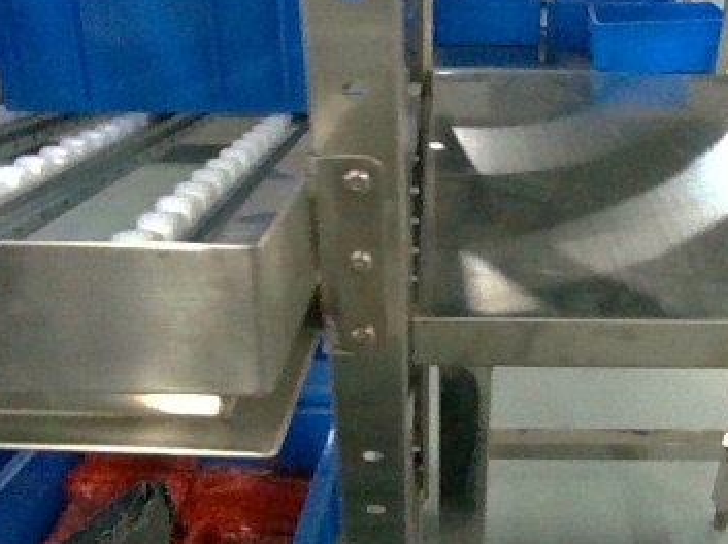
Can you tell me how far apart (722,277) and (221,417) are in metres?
0.39

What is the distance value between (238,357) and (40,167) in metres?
0.34

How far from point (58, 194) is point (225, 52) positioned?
0.24 m

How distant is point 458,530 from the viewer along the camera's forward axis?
2.312 ft

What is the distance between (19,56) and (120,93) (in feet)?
0.33

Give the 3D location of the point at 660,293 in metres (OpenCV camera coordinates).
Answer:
(0.206, 0.015, 0.564)

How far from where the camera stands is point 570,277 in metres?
0.59

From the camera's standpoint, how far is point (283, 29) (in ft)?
2.56

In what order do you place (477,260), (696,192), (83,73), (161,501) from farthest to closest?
(83,73) → (696,192) → (477,260) → (161,501)

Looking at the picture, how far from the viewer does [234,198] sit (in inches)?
22.51

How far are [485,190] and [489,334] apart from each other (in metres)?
0.23

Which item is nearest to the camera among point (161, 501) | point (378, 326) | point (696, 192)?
point (161, 501)

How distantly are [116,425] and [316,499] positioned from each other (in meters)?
0.48

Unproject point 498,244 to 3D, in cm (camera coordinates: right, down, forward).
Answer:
(10.5, -2.1, 64.6)

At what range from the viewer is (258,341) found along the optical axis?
352 millimetres

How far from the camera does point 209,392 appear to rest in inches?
14.15

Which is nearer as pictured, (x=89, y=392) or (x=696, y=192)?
(x=89, y=392)

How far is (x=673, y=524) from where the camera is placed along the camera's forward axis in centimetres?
141.7

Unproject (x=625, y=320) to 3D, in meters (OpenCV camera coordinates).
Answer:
(0.172, 0.032, 0.533)

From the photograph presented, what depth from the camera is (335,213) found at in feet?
1.53

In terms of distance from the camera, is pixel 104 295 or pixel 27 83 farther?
pixel 27 83

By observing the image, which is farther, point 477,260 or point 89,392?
point 477,260

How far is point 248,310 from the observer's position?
0.35m
